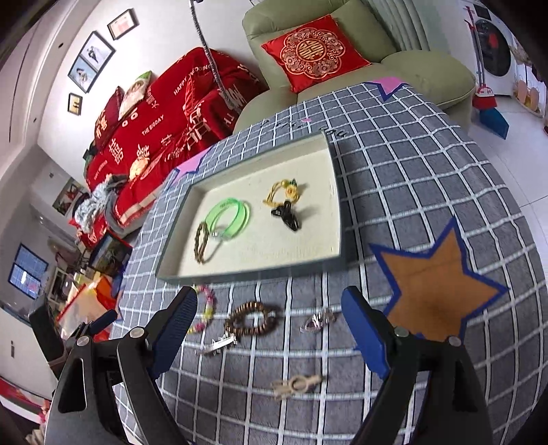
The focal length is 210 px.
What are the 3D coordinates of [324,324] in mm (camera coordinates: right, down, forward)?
(53, 85, 180)

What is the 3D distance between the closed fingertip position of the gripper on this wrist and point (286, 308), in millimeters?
92

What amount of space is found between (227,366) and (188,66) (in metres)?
1.746

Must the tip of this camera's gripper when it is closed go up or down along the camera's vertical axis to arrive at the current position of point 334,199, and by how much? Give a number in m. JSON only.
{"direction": "up", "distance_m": 0.079}

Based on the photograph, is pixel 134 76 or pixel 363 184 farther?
pixel 134 76

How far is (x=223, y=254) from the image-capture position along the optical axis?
0.297 metres

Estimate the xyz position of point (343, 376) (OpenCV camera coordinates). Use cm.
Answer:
(6.5, 12.4, 14.4)

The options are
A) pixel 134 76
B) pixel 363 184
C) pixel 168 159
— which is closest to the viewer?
pixel 363 184

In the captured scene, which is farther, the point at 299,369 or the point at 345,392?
the point at 299,369

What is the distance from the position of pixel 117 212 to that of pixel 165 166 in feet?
2.661

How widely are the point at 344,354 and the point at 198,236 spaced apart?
0.272 m

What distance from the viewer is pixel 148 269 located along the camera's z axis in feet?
1.324

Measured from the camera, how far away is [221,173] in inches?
15.04

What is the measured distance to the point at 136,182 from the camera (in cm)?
138.1

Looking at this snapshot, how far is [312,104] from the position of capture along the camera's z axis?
42.1 centimetres

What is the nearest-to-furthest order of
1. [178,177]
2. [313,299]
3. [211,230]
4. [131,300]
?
[313,299], [211,230], [131,300], [178,177]

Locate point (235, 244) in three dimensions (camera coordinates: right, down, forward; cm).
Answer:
(-4.7, 1.5, 29.5)

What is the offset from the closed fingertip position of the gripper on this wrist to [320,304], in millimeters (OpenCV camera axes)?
(50, 33, 64)

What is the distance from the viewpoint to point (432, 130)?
21.7 centimetres

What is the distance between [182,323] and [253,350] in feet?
0.459

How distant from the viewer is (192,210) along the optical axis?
0.407 metres

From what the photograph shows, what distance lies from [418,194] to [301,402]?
249 mm

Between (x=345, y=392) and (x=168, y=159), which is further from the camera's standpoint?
(x=168, y=159)

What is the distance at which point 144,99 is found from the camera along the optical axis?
1.283 m

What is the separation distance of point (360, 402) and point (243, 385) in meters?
0.122

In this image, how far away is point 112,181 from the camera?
62.64 inches

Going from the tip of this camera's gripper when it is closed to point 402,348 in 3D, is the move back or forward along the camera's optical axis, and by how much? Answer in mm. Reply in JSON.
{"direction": "back", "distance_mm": 70}
